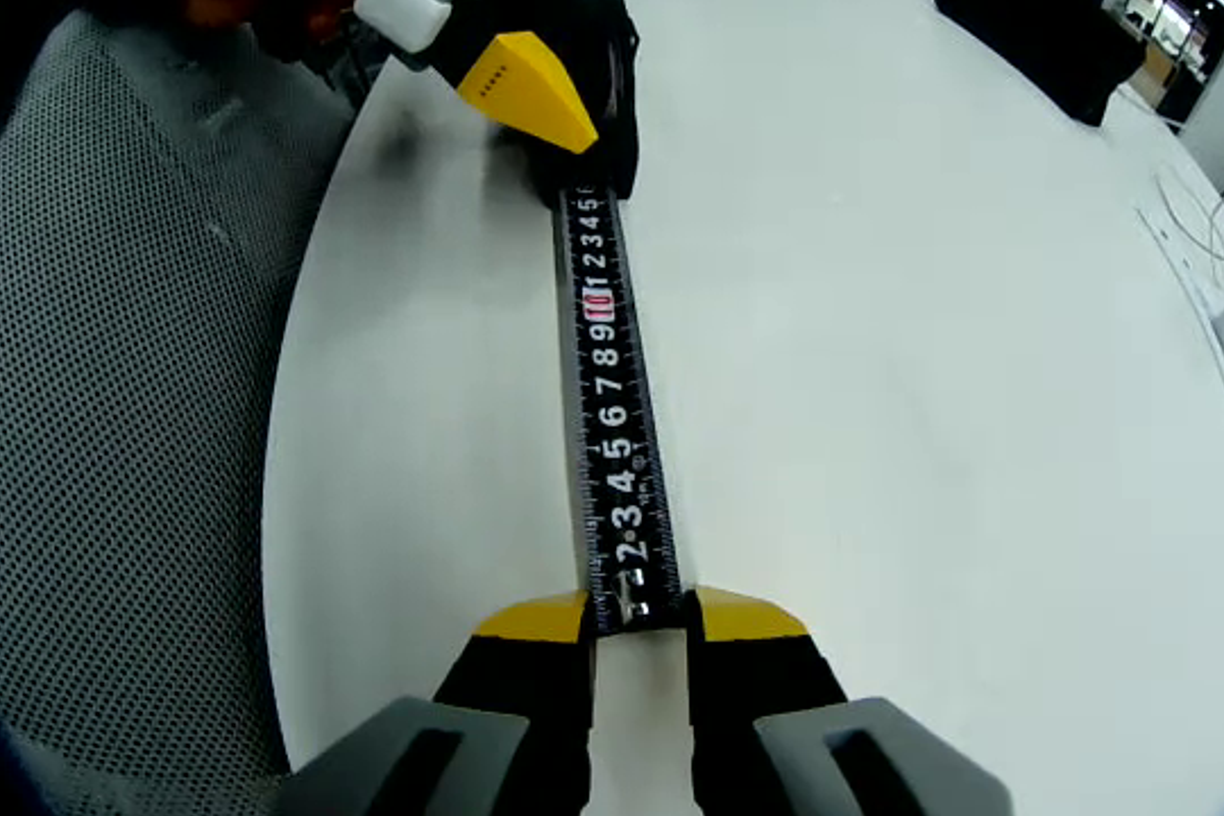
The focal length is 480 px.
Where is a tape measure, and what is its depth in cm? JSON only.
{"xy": [635, 585], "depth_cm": 11.4}
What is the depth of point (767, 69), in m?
0.245
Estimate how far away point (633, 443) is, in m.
0.134
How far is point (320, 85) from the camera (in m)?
0.228
